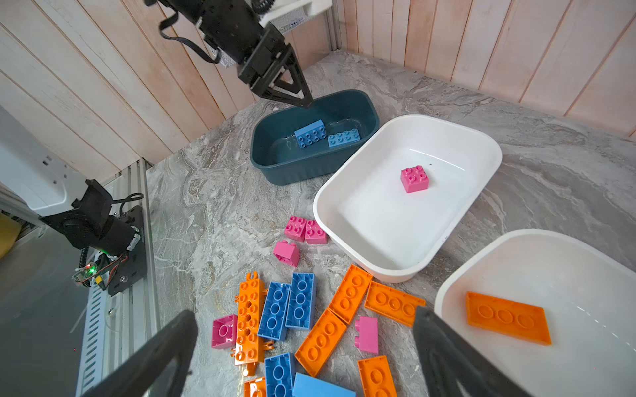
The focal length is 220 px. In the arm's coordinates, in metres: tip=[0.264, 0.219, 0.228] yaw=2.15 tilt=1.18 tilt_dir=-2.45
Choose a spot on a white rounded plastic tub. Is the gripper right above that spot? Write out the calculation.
White rounded plastic tub: at (389, 226)
Going straight down, the gripper lands at: (351, 364)
Gap right in the picture ≈ 0.080 m
Gap up in the picture ≈ 0.155 m
Picture right, in the arm's axes = (cos(yaw), sin(yaw)) = (cos(2.15), sin(2.15)) = (-0.547, 0.837)
Picture up, in the arm's axes = (-sin(yaw), cos(yaw)) = (-0.837, -0.547)
Move = gap right * picture right + gap up * picture up = 0.080 * (-0.547, 0.837) + 0.155 * (-0.837, -0.547) = (-0.173, -0.018) m
Target = tip + move = (0.264, 0.219) + (-0.173, -0.018) = (0.091, 0.201) m
Distance to move = sqrt((-0.173)^2 + (-0.018)^2) = 0.174 m
Lined up (within 0.02 m)? 0.174 >= 0.02, so no
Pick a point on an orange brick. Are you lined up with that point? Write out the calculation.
Orange brick: at (354, 286)
Going straight down, the gripper lands at: (351, 364)
Gap right in the picture ≈ 0.016 m
Gap up in the picture ≈ 0.078 m
Picture right, in the arm's axes = (cos(yaw), sin(yaw)) = (cos(2.15), sin(2.15)) = (-0.547, 0.837)
Picture up, in the arm's axes = (-sin(yaw), cos(yaw)) = (-0.837, -0.547)
Move = gap right * picture right + gap up * picture up = 0.016 * (-0.547, 0.837) + 0.078 * (-0.837, -0.547) = (-0.074, -0.029) m
Target = tip + move = (0.264, 0.219) + (-0.074, -0.029) = (0.190, 0.190) m
Distance to move = sqrt((-0.074)^2 + (-0.029)^2) = 0.079 m
Lined up (within 0.02 m)? 0.079 >= 0.02, so no
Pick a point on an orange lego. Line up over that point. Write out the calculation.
Orange lego: at (513, 319)
Going straight down, the gripper lands at: (351, 364)
Gap right in the picture ≈ 0.171 m
Gap up in the picture ≈ 0.029 m
Picture right, in the arm's axes = (cos(yaw), sin(yaw)) = (cos(2.15), sin(2.15)) = (-0.547, 0.837)
Picture up, in the arm's axes = (-sin(yaw), cos(yaw)) = (-0.837, -0.547)
Move = gap right * picture right + gap up * picture up = 0.171 * (-0.547, 0.837) + 0.029 * (-0.837, -0.547) = (-0.118, 0.127) m
Target = tip + move = (0.264, 0.219) + (-0.118, 0.127) = (0.146, 0.346) m
Distance to move = sqrt((-0.118)^2 + 0.127^2) = 0.173 m
Already lined up (within 0.02 m)? 0.173 >= 0.02, so no
